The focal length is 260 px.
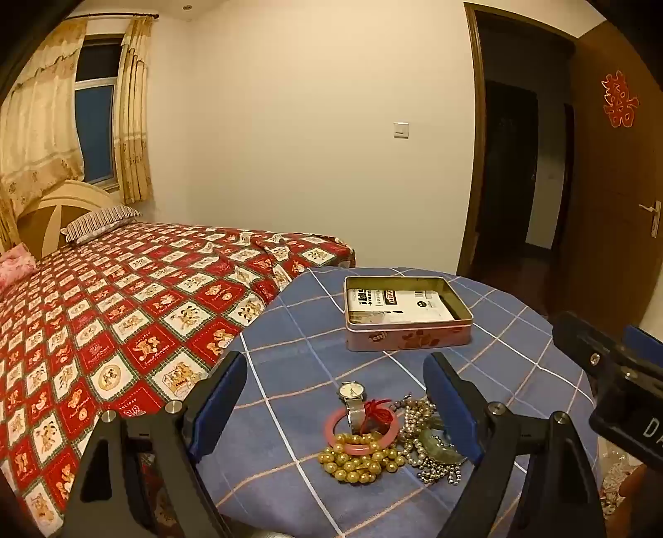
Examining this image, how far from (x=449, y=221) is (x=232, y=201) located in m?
1.673

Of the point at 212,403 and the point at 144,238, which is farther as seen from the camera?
the point at 144,238

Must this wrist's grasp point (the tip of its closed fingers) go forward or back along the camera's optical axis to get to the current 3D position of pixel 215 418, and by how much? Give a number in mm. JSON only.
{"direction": "back", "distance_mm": 54}

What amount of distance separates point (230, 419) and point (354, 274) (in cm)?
40.4

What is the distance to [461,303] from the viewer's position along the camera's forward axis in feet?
1.300

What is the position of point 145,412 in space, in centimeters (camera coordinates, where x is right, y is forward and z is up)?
(-25.3, 24.0, -17.1)

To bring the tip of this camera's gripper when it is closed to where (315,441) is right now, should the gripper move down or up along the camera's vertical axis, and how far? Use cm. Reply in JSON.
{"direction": "down", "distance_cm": 12.9}

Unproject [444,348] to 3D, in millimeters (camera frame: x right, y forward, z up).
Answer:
(173, 364, -99)

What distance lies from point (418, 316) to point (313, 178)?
1.436 m

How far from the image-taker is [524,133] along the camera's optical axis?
1976mm

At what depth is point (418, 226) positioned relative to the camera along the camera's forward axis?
1.505 m

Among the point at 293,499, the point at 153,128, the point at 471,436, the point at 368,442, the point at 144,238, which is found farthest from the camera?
the point at 153,128

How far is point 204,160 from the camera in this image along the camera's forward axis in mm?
1852

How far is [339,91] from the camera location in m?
1.278

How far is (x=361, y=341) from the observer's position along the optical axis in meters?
0.356

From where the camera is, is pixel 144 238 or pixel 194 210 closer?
pixel 144 238

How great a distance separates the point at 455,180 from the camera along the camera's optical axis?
1.290m

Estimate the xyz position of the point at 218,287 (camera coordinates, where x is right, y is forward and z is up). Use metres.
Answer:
(-0.248, 0.507, -0.005)

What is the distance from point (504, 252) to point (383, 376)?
311.0 centimetres

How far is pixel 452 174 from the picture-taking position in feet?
4.199

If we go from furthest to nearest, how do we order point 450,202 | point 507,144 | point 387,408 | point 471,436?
point 507,144 > point 450,202 > point 387,408 > point 471,436

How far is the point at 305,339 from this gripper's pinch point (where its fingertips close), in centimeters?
25.8

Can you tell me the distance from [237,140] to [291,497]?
6.989 feet

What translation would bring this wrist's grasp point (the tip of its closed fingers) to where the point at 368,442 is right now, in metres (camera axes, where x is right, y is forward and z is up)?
(0.034, 0.081, -0.117)

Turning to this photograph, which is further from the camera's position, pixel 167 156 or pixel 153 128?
pixel 167 156

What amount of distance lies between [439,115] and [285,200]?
119.9 centimetres

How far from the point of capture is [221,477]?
0.586 feet
